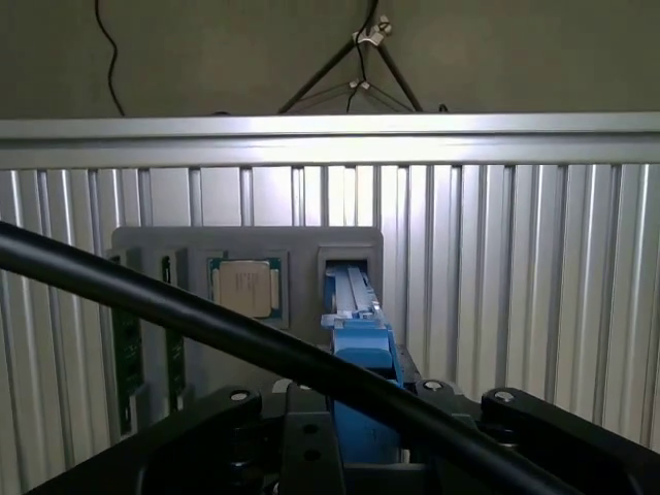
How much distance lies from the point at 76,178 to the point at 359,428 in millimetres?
301

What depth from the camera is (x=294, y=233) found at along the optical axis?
0.31 metres

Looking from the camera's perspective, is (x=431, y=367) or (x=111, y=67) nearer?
(x=431, y=367)

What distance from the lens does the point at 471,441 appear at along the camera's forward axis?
7.5 cm

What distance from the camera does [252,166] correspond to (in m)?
0.31

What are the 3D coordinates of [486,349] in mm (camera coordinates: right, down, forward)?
(124, 77, 321)

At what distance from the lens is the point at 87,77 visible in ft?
3.62

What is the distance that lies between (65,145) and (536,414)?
0.35 m

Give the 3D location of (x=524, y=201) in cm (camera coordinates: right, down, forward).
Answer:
(14.9, -3.9, 30.9)

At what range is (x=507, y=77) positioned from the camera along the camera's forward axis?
1116 mm

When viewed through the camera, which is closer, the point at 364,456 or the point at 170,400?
the point at 364,456

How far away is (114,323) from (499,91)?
45.31 inches

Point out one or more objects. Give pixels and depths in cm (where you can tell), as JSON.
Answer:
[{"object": "black cable", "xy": [206, 320]}, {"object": "square processor chip", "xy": [245, 287], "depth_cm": 29.4}]

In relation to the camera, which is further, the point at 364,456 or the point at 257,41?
the point at 257,41

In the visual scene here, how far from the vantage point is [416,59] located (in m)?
1.11

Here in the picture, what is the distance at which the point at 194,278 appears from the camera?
0.997 ft

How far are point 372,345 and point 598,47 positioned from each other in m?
1.37

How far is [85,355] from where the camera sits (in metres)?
0.33
